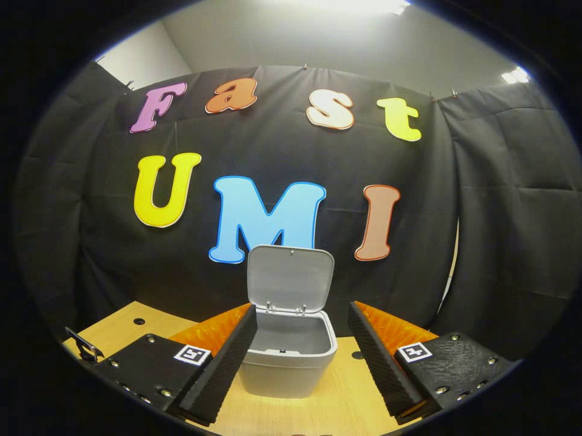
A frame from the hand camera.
[request] What distance separates the surface at [217, 284] from the camera?
[reply] 583 millimeters.
[request] Which one is closer up, the garbage bin at pixel [288, 364] or the surface at [274, 313]?
[reply] The garbage bin at pixel [288, 364].
[request] Give me the range from the camera to the surface at [166, 165].
[reply] 569 millimeters.
[request] nearer the camera? the surface at [458, 186] or the surface at [364, 82]
[reply] The surface at [458, 186].
[request] does the surface at [225, 91] exceed 1000 millimeters in distance from the camera
[reply] No.
[request] From this vantage point, how far off is the surface at [182, 103]?
[reply] 591 millimeters.
